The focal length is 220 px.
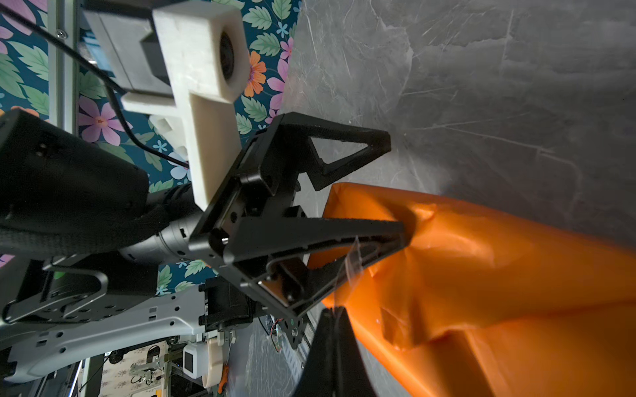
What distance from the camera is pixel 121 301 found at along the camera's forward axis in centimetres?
16.7

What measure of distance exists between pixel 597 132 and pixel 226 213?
23.7 centimetres

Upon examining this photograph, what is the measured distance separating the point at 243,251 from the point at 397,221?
0.220 feet

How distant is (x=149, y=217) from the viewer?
0.139 meters

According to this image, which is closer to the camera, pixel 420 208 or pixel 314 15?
pixel 420 208

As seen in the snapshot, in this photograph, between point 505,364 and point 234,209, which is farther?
point 234,209

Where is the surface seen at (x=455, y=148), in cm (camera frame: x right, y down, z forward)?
(11.8, -3.9, 21.7)

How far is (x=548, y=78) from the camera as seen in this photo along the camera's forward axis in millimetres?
167

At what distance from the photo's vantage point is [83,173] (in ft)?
0.378

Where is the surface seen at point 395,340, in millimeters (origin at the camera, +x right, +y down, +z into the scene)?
(26, 59, 94)

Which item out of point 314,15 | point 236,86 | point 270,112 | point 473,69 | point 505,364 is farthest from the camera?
point 270,112

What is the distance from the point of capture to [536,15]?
175 mm

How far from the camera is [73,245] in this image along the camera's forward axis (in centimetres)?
11.8

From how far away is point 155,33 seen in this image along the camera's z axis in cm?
7.8

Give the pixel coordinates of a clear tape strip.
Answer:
(354, 261)

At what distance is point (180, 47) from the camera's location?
0.268 feet

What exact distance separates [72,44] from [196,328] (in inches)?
20.45

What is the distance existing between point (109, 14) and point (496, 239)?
150 mm
